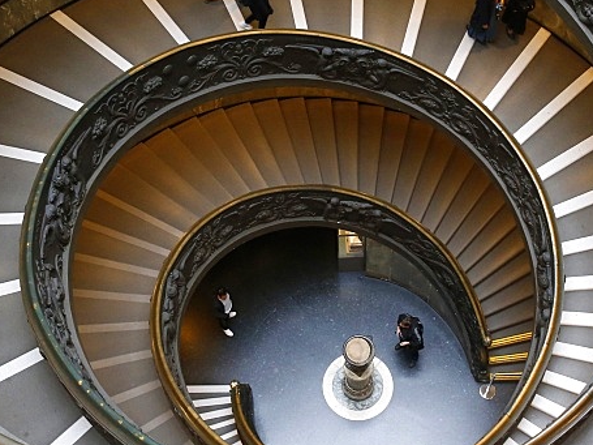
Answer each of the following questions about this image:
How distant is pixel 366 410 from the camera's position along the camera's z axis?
42.3ft

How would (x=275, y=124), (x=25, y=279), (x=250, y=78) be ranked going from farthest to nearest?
1. (x=275, y=124)
2. (x=250, y=78)
3. (x=25, y=279)

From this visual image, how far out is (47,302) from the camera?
804 centimetres

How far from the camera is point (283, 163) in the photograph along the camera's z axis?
1288 cm

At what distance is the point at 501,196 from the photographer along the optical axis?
36.7 ft

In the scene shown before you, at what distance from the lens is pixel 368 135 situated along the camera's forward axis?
13.3 metres

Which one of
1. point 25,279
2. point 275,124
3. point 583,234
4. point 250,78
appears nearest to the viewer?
point 25,279

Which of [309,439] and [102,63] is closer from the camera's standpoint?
[102,63]

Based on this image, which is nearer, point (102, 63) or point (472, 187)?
point (102, 63)

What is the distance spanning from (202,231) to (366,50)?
11.6 ft

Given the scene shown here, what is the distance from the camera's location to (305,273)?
14699 mm

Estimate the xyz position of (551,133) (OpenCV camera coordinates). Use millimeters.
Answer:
(3368, -1170, 10170)

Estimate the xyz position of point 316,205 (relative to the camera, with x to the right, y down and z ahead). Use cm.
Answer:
(33, -29, 1291)

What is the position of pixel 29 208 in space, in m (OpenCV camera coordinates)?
(-2.74, -0.16, 8.32)

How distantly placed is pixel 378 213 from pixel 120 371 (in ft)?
15.1

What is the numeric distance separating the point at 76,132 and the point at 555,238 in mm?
5702

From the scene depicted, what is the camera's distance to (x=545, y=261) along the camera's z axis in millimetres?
9621

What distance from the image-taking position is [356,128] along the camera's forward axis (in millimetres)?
13320

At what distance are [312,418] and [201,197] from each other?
396 cm

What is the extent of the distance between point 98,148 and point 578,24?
5885 mm

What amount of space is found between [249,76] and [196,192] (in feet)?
6.79

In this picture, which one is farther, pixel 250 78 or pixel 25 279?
pixel 250 78

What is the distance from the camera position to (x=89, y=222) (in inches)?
457
